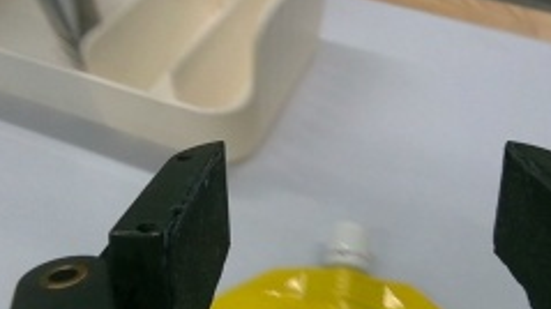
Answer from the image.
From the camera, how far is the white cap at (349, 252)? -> 22 cm
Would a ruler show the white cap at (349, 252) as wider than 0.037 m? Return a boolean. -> false
